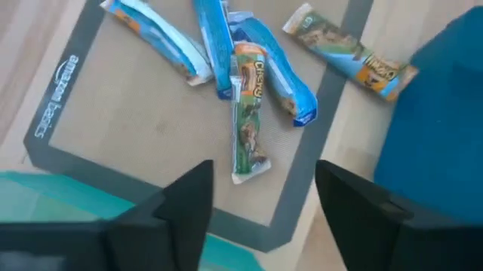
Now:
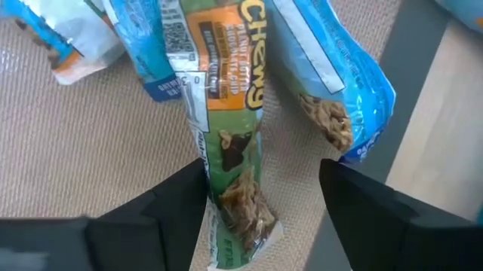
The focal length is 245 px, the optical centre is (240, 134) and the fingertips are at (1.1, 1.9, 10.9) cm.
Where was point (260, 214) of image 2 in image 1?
[257, 149]
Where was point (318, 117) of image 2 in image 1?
[284, 105]
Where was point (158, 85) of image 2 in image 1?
[223, 91]
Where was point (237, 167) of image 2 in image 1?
[247, 117]
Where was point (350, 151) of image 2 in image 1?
[297, 118]
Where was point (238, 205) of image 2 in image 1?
[247, 137]
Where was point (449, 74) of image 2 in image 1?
[349, 107]
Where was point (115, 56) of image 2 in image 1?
[209, 78]
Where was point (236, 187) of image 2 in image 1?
[247, 126]
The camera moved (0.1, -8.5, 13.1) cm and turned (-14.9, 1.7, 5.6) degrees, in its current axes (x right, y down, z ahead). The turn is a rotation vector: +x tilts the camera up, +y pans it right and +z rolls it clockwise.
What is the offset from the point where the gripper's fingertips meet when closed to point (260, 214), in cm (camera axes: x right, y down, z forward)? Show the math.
Match in image 1: (257, 149)
Lens distortion: small
With the camera's turn undone = (257, 149) rotated by (14.9, -1.7, -5.6) degrees = (248, 83)
Parallax in y = 83 − 214 = -131 px
Pixels from centre = 83 − 134 = -51 px
Depth = (focal length × move down − pixels from centre × move ahead) / parallax = (245 × (-8.5) − (-51) × 13.1) / (-131) = (-2082.5 − (-668.1)) / (-131) = -1414.4 / (-131) = 10.8 cm
Right of the camera = (x − centre x) × depth / focal length = (260 − 240) × 10.8 / 245 = 0.9 cm
Down from the camera = (y − centre y) × depth / focal length = (214 − 134) × 10.8 / 245 = 3.5 cm
Offset = (right, down, depth) − fingertips = (0.9, 3.5, 10.8) − (1.1, 1.9, 10.9) = (-0.2, 1.6, -0.1) cm
Would the fingertips close on that exact spot? maybe
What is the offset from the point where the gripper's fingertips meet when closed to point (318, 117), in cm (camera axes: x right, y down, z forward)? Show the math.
Match in image 1: (284, 105)
Lens distortion: small
With the camera's turn undone = (284, 105) rotated by (14.9, -1.7, -5.6) degrees = (273, 33)
Parallax in y = 33 − 117 = -84 px
Pixels from centre = 33 − 134 = -101 px
Depth = (focal length × move down − pixels from centre × move ahead) / parallax = (245 × (-8.5) − (-101) × 13.1) / (-84) = (-2082.5 − (-1323.1)) / (-84) = -759.4 / (-84) = 9.0 cm
Right of the camera = (x − centre x) × depth / focal length = (318 − 240) × 9.0 / 245 = 2.9 cm
Down from the camera = (y − centre y) × depth / focal length = (117 − 134) × 9.0 / 245 = -0.6 cm
Offset = (right, down, depth) − fingertips = (2.9, -0.6, 9.0) − (1.1, 1.9, 10.9) = (1.8, -2.5, -1.9) cm
Would the fingertips close on that exact spot? no
